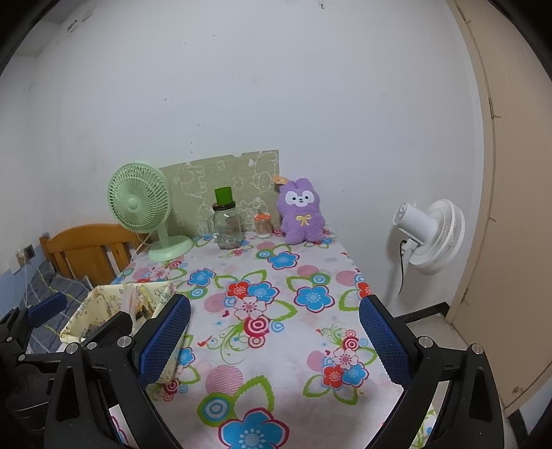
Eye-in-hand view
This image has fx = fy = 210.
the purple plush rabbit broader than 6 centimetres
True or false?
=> true
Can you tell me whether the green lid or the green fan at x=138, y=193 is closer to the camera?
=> the green fan
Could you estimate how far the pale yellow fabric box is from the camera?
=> ~31.7 centimetres
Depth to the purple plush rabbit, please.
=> ~64.2 centimetres
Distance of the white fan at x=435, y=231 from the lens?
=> ~57.9 centimetres
